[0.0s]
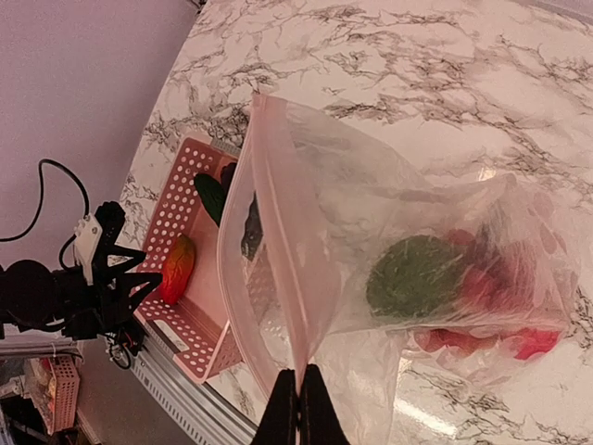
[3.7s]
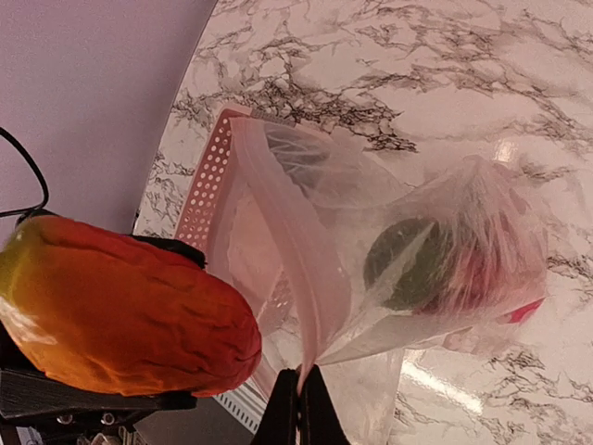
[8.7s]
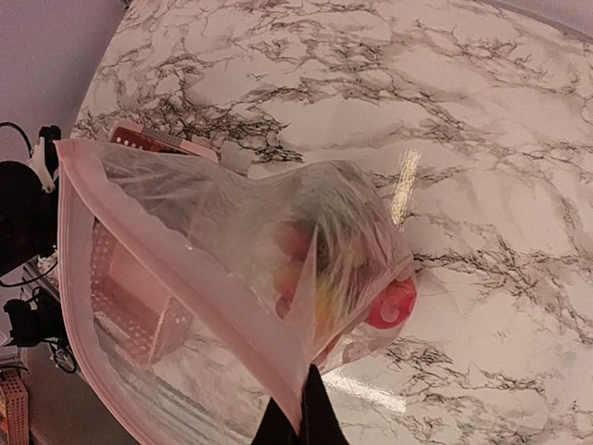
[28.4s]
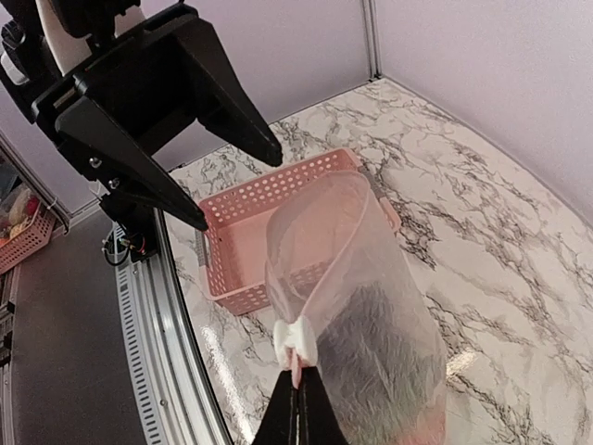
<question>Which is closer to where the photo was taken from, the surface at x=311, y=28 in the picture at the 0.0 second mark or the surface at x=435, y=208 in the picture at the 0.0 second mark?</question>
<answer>The surface at x=435, y=208 in the picture at the 0.0 second mark, by the look of it.</answer>
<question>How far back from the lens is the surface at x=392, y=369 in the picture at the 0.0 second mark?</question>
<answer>Its depth is about 32.6 centimetres.</answer>
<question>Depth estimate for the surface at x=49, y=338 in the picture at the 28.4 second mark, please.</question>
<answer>Approximately 53.1 centimetres.</answer>
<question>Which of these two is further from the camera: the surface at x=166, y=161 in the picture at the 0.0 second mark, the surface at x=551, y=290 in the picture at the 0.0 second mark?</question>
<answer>That's the surface at x=166, y=161 in the picture at the 0.0 second mark.</answer>
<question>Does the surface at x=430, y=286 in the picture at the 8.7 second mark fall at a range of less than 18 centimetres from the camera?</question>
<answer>no</answer>
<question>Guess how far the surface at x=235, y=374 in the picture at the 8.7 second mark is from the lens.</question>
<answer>Around 40.0 centimetres.</answer>
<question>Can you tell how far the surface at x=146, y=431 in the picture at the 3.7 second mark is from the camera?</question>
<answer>Its depth is about 67.7 centimetres.</answer>
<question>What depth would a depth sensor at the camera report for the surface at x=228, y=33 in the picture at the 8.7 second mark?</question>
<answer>It's 46.3 centimetres away.</answer>
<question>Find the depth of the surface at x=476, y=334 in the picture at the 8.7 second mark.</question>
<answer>That's 31.1 centimetres.</answer>
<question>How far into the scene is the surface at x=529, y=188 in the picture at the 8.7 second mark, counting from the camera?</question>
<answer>Maybe 30.5 centimetres.</answer>
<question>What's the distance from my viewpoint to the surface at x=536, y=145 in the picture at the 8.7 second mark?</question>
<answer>Estimated at 30.4 centimetres.</answer>
